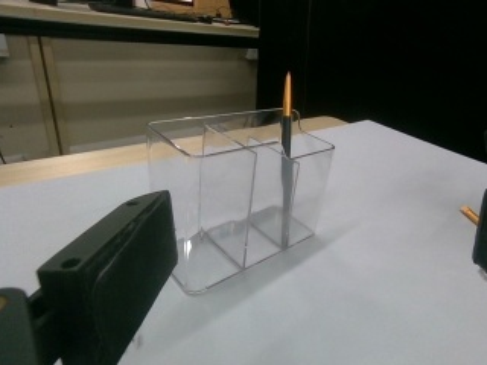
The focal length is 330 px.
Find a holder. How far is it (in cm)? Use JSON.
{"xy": [245, 190], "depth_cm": 20.5}
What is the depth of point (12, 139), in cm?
118.3
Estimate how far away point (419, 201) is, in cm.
38.7
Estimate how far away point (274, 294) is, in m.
0.228
